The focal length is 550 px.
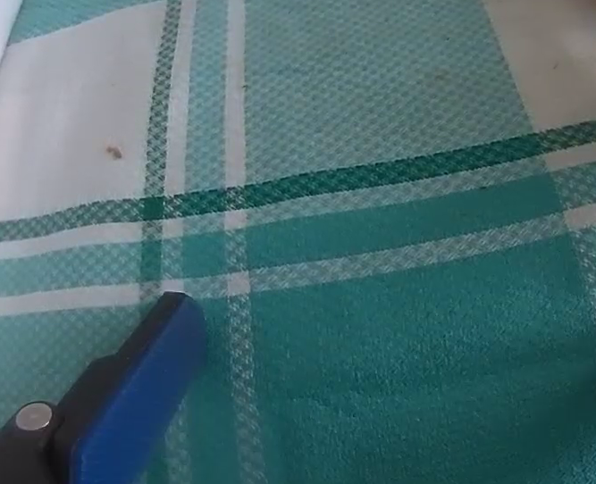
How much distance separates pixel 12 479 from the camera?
65mm

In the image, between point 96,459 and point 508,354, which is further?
point 508,354

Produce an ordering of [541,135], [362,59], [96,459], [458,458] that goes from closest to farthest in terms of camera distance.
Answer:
[96,459], [458,458], [541,135], [362,59]

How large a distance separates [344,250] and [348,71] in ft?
0.173

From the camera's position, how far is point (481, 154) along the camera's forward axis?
0.419 feet

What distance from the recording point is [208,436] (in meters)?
0.114

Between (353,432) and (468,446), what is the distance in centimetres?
2.3

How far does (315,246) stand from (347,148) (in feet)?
0.089

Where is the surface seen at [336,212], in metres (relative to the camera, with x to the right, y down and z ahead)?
(0.009, -0.007, 0.129)

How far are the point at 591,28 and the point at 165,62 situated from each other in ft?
0.429

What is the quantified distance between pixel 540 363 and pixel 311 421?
0.049 meters

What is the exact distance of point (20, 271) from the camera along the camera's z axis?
0.462 ft

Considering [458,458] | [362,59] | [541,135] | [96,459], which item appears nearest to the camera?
[96,459]

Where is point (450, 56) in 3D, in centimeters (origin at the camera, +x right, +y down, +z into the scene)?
(4.2, -5.1, 14.2)

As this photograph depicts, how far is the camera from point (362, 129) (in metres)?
0.138

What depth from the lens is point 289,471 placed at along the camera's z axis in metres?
0.108

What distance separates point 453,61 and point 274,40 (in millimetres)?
54

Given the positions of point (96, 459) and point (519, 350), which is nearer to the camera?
point (96, 459)

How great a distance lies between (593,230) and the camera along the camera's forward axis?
0.369ft

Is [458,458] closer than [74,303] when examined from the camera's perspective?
Yes

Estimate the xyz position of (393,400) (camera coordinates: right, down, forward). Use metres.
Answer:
(0.018, 0.033, 0.109)

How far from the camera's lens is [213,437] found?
11.4 cm

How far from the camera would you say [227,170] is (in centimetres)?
14.1
